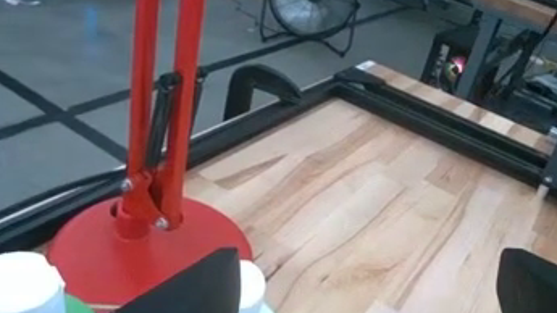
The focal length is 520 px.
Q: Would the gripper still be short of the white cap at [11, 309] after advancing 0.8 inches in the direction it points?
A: yes
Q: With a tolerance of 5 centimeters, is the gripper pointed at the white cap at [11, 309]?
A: no
